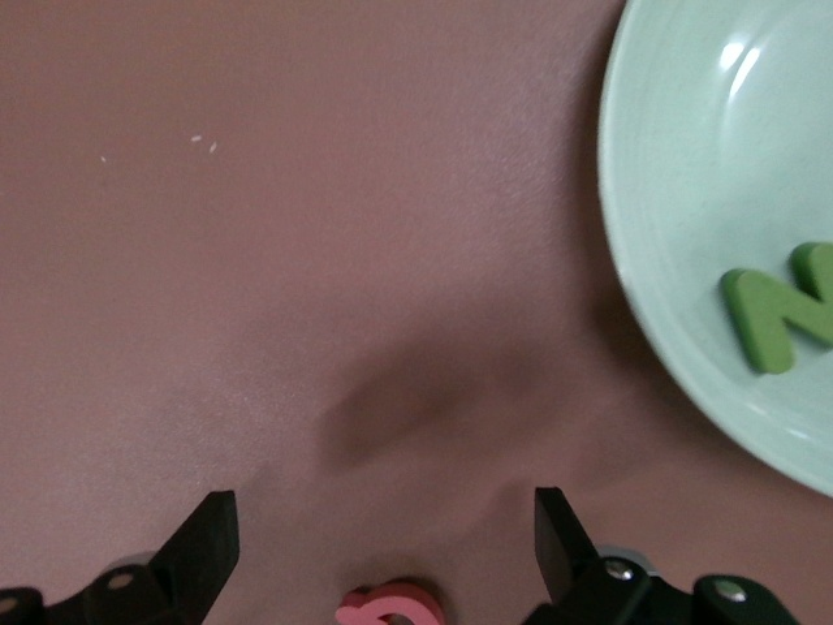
fingertips to the pale green plate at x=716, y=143	15 centimetres.
